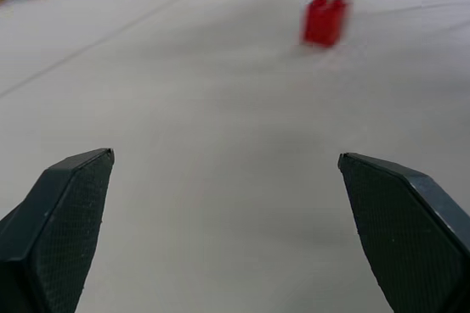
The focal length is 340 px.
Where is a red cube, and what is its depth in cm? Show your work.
Location: (327, 12)
Opposite edges: (305, 14), (345, 24)
Apparent size = sqrt((345 - 305)**2 + (24 - 14)**2) = 41 px
Actual size ~ 3.7 cm
Depth = focal length * actual size / apparent size = 340 * 3.7 / 41 = 30.7 cm
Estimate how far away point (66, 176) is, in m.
0.071
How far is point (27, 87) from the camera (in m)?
0.314
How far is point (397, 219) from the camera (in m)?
0.073
